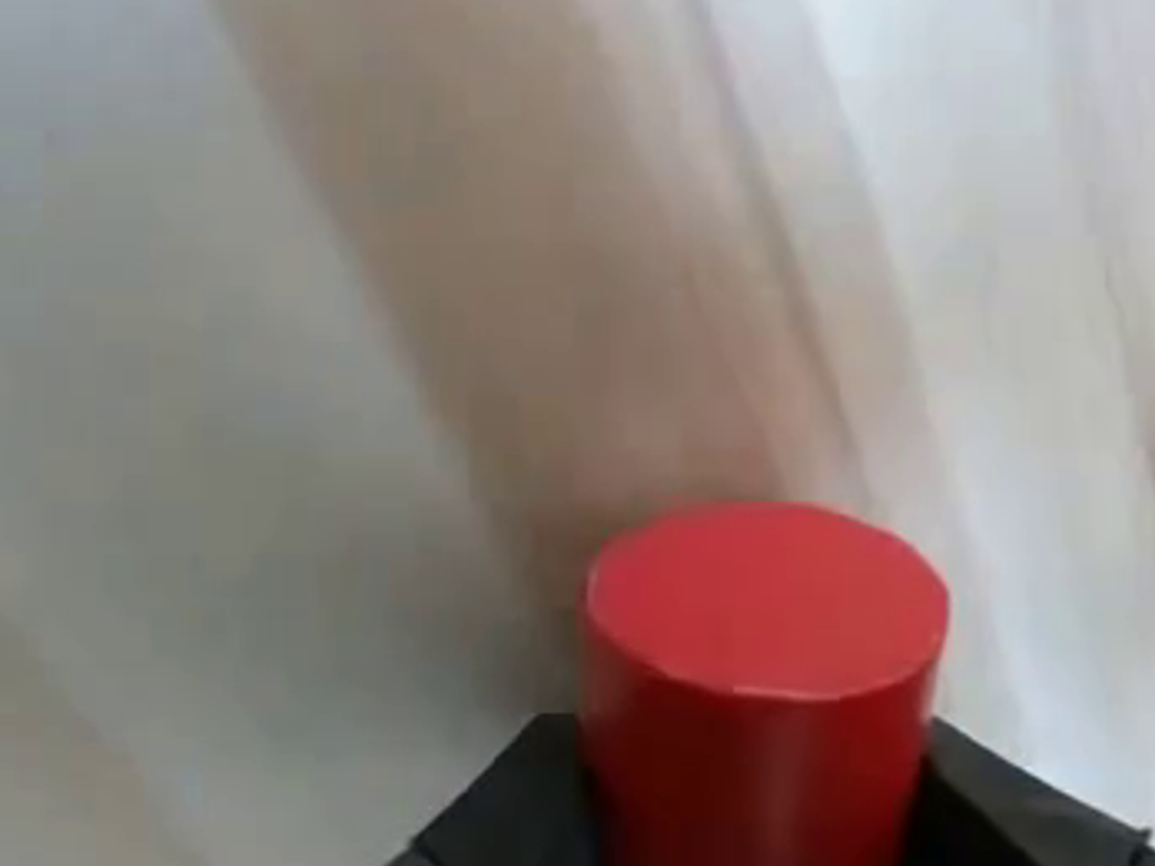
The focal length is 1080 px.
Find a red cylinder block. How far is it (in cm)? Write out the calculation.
Location: (765, 605)
Edge pixels: (600, 794), (897, 848)
Apparent size = √((897 - 600)² + (848 - 794)²) = 302 px
Actual size ≈ 2.5 cm
Depth = focal length · actual size / apparent size = 1080 · 2.5 / 302 = 8.9 cm
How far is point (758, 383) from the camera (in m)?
0.103
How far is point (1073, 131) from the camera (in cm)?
9.8
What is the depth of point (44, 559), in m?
0.097
